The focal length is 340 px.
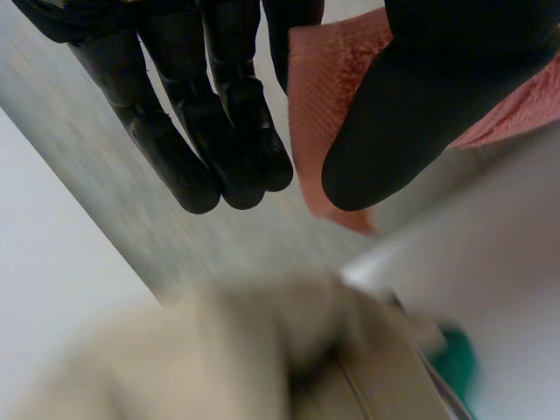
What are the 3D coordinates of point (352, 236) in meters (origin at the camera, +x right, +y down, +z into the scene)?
(0.118, 0.040, 0.571)

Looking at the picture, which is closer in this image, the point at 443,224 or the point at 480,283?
the point at 480,283

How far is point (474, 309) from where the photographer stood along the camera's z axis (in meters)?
0.340

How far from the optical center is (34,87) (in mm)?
497

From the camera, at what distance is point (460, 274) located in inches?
15.75

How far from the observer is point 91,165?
52.2 centimetres

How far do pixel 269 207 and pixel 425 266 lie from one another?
24.6 cm

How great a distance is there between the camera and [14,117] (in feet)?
1.641

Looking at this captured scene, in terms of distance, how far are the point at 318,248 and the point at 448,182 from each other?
241mm

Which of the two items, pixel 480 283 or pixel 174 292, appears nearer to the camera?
pixel 480 283

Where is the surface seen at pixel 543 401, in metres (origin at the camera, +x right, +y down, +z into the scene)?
(0.179, 0.129, 0.233)

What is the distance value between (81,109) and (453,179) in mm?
593

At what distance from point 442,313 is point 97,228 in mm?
486

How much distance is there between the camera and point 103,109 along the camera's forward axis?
20.06 inches

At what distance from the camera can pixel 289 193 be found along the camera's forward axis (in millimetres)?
552

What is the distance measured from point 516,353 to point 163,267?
1.562ft

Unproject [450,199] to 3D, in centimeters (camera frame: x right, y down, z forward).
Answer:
(28.2, -2.2, 57.0)

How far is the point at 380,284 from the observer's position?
48.8 cm

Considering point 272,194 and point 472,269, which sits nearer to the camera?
point 472,269

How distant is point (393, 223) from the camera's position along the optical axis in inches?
22.51

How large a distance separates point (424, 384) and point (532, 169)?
0.492 metres
